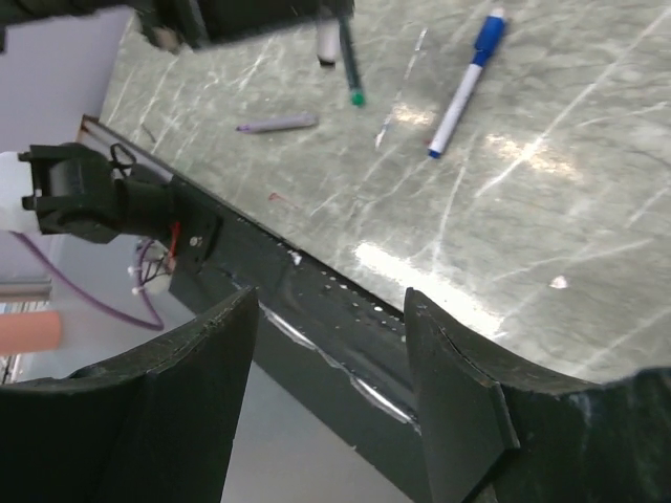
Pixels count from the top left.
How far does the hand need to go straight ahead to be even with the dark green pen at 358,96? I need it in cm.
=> Around 24.8 centimetres to go.
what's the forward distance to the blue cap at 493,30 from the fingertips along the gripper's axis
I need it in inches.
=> Approx. 8.6 inches.
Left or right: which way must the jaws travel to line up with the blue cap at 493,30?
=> Right, no doubt.
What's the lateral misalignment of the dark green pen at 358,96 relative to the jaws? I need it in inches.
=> Estimate: 0.6 inches to the right.
